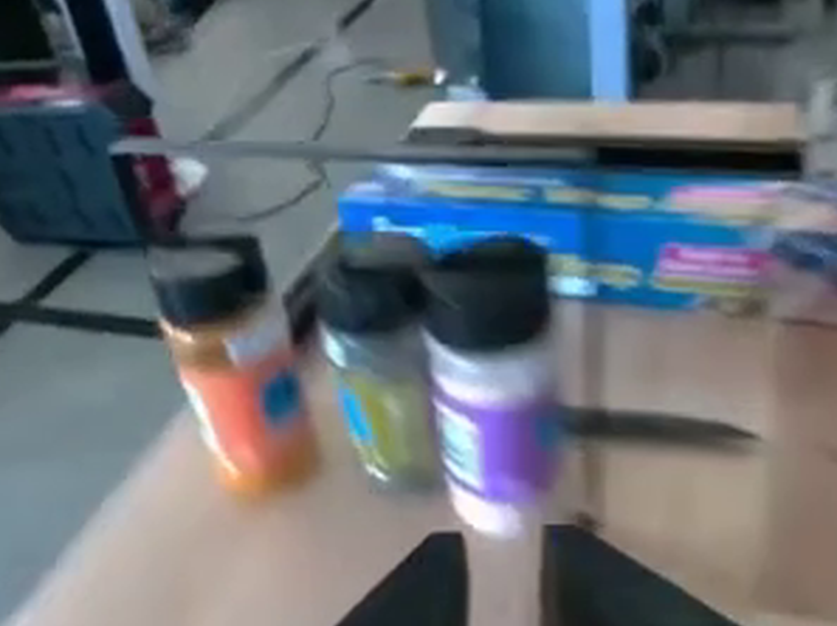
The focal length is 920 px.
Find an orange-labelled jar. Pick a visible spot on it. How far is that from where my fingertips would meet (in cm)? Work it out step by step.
Where the fingertips would meet: at (508, 569), depth: about 11.0 cm
Orange-labelled jar: at (226, 331), depth: about 35.0 cm
Ahead = object depth - fingertip depth = 35.0 - 11.0 = 24.0 cm
Right of the fingertips: about -8.5 cm
Down from the fingertips: about -4.9 cm
Straight-line distance = sqrt(ahead^2 + right^2 + down^2) = sqrt(24.0^2 + (-8.5)^2 + (-4.9)^2) = 25.9 cm
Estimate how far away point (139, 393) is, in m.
1.877
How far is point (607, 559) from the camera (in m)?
0.094
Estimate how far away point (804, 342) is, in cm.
49.6
